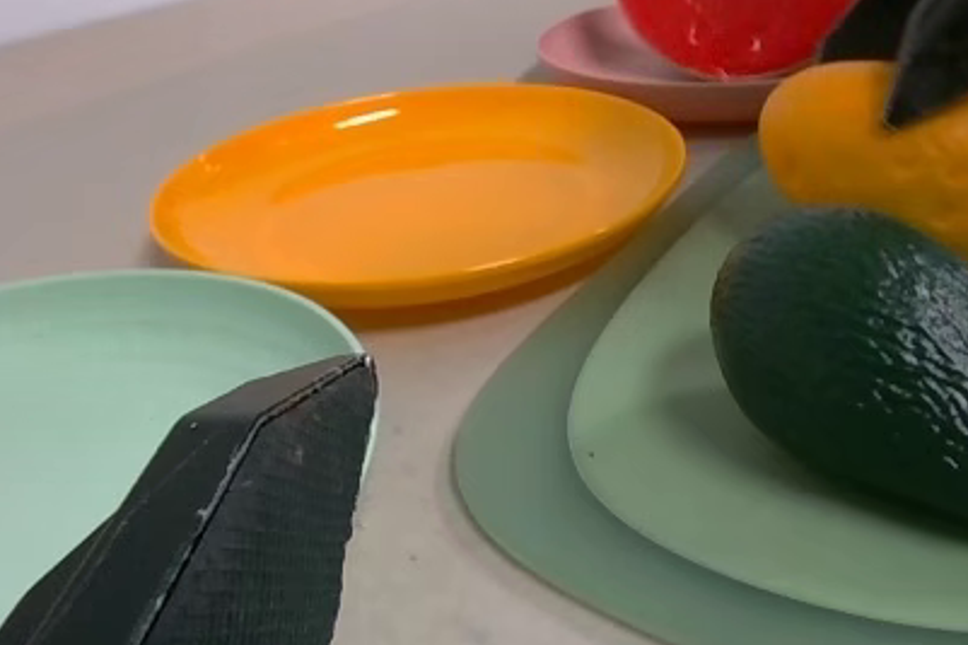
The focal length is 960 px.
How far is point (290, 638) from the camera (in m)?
0.077
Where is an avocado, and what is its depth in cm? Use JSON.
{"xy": [867, 349], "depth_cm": 18.1}
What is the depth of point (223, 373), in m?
0.265
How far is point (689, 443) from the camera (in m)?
0.226
